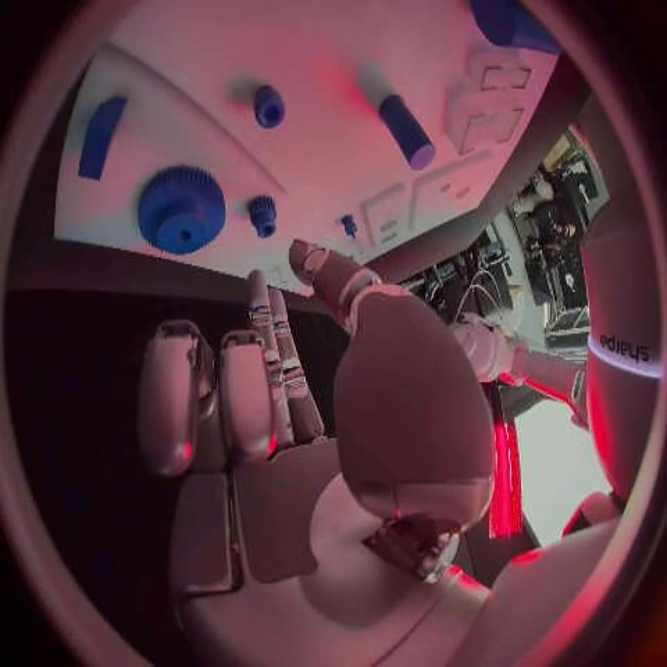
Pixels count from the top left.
- Depth estimate for the blue gear @ (x=181, y=209), please. In mm, please. A rough figure will do. Answer in a sentence.
- Looking through the camera, the blue gear @ (x=181, y=209) is about 80 mm away.
- Depth estimate for the surface at (x=346, y=200), please. In mm, please. A rough figure will do. Answer in a sentence.
- Looking through the camera, the surface at (x=346, y=200) is about 171 mm away.
- Depth estimate for the surface at (x=360, y=252), please. In mm, please. A rough figure will do. Answer in a sentence.
- Looking through the camera, the surface at (x=360, y=252) is about 300 mm away.
- Depth estimate for the surface at (x=232, y=268), please. In mm, please. A rough figure will do. Answer in a sentence.
- Looking through the camera, the surface at (x=232, y=268) is about 196 mm away.
- Depth estimate for the surface at (x=396, y=207), please. In mm, please. A rough figure will do. Answer in a sentence.
- Looking through the camera, the surface at (x=396, y=207) is about 200 mm away.
